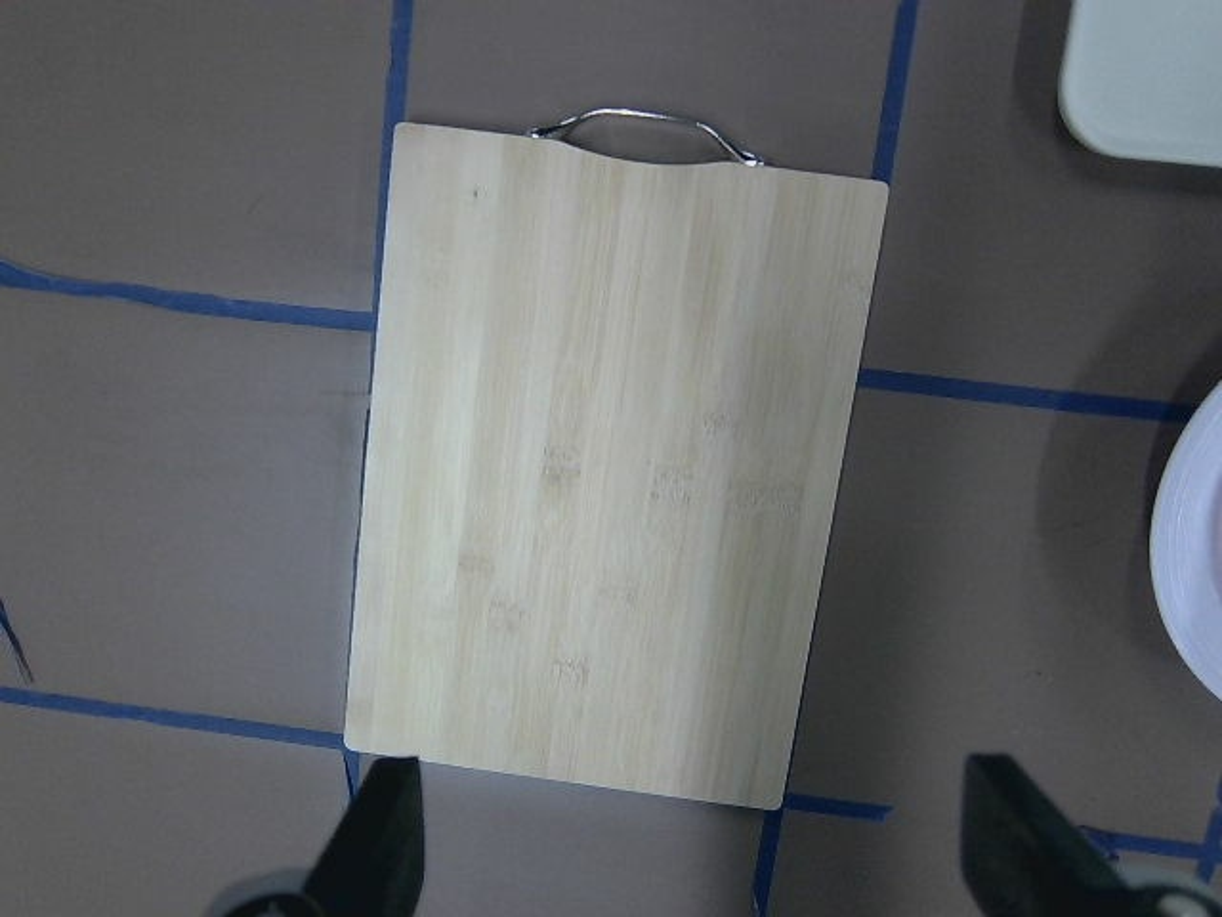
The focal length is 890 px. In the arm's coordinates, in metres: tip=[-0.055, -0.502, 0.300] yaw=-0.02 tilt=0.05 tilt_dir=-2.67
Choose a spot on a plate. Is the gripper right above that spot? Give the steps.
Plate: pixel (1186, 530)
Going straight down, the gripper lands at: (669, 494)
Offset right in the picture ≈ 0.248 m
Offset up in the picture ≈ -0.019 m
Picture right, in the arm's axes = (cos(yaw), sin(yaw)) = (cos(-0.02), sin(-0.02)) = (1.000, -0.020)
Picture up, in the arm's axes = (-sin(yaw), cos(yaw)) = (0.020, 1.000)
Move = offset right * picture right + offset up * picture up = 0.248 * (1.000, -0.020) + (-0.019) * (0.020, 1.000) = (0.248, -0.024) m
New position = tip + move = (-0.055, -0.502) + (0.248, -0.024) = (0.193, -0.526) m
Length of the move = sqrt(0.248^2 + (-0.024)^2) = 0.249 m
Lined up (within 0.02 m)? 0.249 >= 0.02, so no
